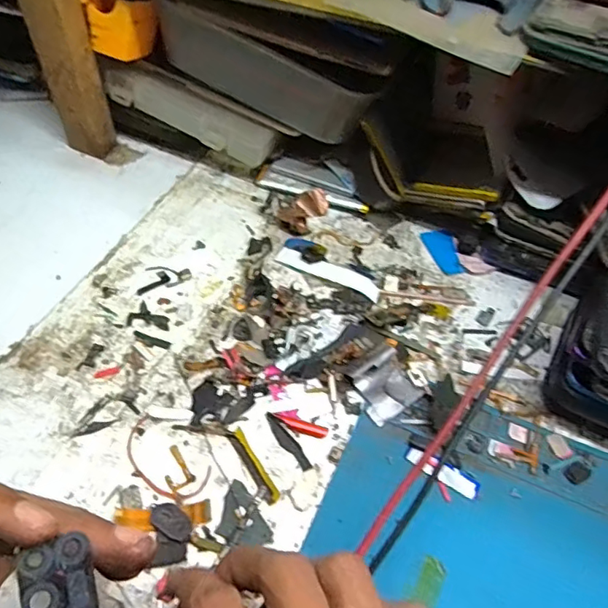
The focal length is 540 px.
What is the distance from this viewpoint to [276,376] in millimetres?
300

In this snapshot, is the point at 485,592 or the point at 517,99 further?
the point at 517,99

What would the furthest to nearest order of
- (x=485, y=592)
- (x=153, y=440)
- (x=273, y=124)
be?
(x=273, y=124), (x=153, y=440), (x=485, y=592)

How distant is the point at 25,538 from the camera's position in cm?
13.8

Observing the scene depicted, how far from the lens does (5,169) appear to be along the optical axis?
0.408 metres

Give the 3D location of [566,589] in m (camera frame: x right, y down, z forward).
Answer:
(0.116, 0.127, 0.240)

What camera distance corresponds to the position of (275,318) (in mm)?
316

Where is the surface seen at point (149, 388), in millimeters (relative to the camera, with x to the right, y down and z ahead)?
(-83, 45, 292)

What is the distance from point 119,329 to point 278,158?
0.171m

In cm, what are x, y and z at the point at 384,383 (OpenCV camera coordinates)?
(4.4, 4.4, 29.7)

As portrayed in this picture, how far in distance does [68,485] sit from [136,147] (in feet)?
0.900

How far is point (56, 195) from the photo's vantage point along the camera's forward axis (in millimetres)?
393

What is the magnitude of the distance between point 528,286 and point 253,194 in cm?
20.1

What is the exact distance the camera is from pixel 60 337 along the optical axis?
31.1 centimetres

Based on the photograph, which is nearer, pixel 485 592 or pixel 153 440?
pixel 485 592

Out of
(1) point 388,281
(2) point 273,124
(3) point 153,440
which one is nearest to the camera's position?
(3) point 153,440

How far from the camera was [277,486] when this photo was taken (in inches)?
10.32

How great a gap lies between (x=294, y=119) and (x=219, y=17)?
0.079m

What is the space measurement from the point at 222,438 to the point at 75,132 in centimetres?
26.4

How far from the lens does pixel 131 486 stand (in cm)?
25.9

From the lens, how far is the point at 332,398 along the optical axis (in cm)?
29.3

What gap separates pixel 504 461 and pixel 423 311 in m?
0.100

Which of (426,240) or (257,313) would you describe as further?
(426,240)
